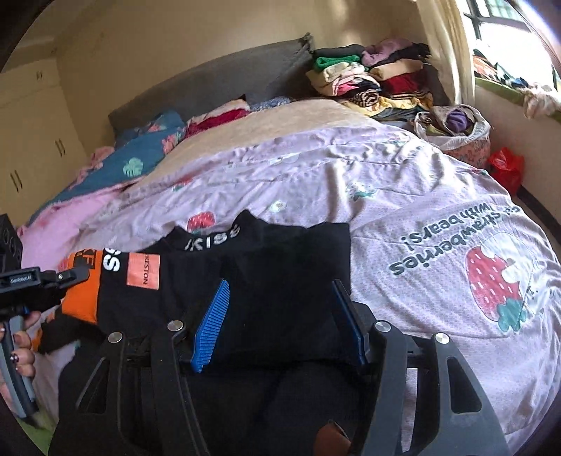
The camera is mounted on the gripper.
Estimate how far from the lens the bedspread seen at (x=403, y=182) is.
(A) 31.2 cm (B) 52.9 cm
A
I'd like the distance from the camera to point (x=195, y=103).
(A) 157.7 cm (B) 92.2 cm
A
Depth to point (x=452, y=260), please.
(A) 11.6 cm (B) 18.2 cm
B
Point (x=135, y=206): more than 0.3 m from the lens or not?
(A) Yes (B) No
A
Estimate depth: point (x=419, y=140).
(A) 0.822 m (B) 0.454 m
B
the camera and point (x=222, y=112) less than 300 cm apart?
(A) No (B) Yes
B
